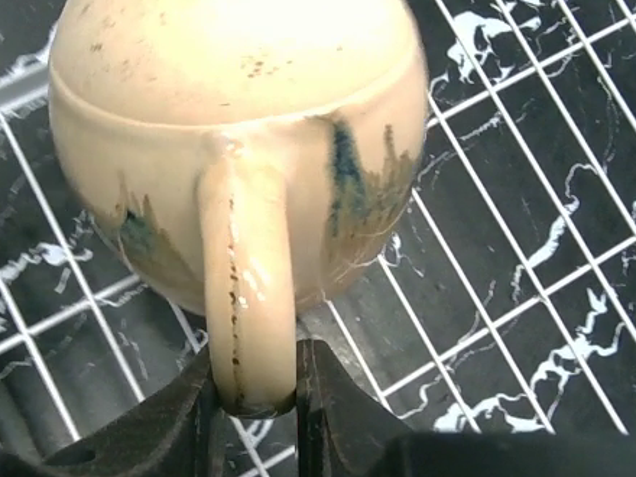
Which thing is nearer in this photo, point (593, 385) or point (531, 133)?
point (593, 385)

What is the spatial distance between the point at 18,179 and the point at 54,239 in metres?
0.032

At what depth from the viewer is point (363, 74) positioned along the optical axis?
0.124m

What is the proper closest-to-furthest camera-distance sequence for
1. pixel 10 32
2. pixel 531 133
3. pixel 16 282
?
pixel 16 282, pixel 10 32, pixel 531 133

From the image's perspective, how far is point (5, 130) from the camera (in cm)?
25.9

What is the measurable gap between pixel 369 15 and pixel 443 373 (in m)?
0.182

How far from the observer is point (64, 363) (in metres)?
0.240

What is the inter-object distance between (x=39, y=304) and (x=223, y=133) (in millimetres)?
173

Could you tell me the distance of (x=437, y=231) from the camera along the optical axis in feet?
0.915

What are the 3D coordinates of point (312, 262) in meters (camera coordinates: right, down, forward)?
(-0.001, 0.006, 0.135)

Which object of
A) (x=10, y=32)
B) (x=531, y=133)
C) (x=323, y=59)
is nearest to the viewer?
(x=323, y=59)

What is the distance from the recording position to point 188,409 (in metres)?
0.091

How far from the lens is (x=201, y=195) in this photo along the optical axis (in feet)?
0.380

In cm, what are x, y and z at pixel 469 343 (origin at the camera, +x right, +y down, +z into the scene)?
(7.1, 5.0, 26.8)

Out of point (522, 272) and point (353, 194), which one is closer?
point (353, 194)

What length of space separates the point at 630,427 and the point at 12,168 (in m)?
0.315

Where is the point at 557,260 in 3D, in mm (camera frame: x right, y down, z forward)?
(118, 11, 284)

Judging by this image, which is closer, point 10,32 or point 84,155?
point 84,155

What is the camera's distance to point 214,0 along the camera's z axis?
0.117 m

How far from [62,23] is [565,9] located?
277 millimetres

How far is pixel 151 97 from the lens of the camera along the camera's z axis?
0.116 m

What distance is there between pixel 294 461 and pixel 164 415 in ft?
0.563

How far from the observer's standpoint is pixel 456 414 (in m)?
0.259
